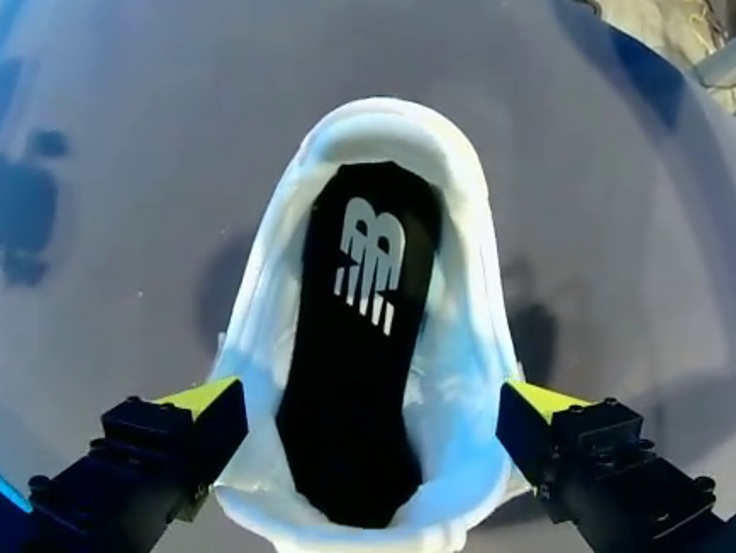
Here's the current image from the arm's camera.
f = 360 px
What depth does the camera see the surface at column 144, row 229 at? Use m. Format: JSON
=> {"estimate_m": 0.201}
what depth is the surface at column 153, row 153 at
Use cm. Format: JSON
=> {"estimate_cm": 19.8}
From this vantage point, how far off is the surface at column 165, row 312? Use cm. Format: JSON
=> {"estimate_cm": 20.4}
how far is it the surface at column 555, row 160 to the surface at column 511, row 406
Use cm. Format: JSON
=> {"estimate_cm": 17.5}
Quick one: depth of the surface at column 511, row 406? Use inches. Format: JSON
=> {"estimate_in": 3.7}
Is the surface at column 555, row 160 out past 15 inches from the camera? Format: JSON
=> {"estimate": false}
